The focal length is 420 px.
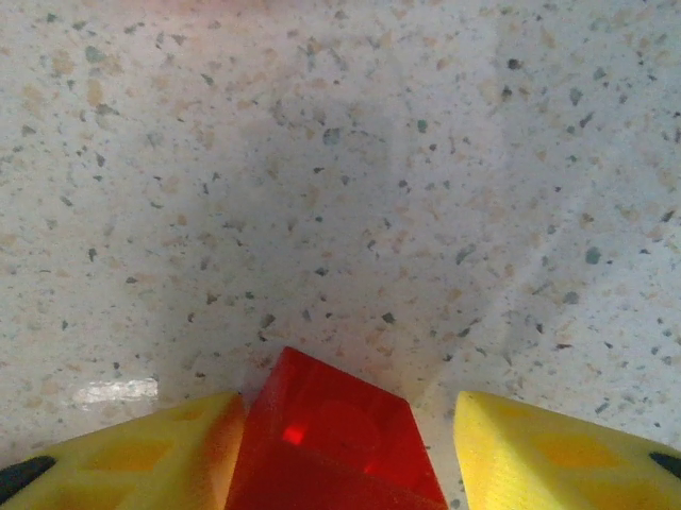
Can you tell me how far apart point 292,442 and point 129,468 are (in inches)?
1.10

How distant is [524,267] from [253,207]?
59mm

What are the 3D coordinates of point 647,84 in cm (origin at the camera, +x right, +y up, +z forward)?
(6.1, 3.5, 8.3)

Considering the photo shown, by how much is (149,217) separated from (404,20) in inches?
2.44

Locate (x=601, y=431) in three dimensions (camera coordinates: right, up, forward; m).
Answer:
(0.044, -0.029, 0.069)

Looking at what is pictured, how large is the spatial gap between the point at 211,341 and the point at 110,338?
0.070ft

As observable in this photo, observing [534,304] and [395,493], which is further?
[534,304]

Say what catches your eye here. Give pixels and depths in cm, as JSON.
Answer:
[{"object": "small red studded plastic brick", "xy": [332, 446], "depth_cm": 7.5}]

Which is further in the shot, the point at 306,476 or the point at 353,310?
the point at 353,310

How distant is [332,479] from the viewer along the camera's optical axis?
0.069 meters

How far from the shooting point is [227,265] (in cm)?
8.6

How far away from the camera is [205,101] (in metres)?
0.078

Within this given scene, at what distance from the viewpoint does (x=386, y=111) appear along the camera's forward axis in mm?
81

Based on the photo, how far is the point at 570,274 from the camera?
91 mm

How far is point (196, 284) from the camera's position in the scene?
0.086 m

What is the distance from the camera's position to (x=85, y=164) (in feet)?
0.261

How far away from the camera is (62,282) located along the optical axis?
0.084 meters
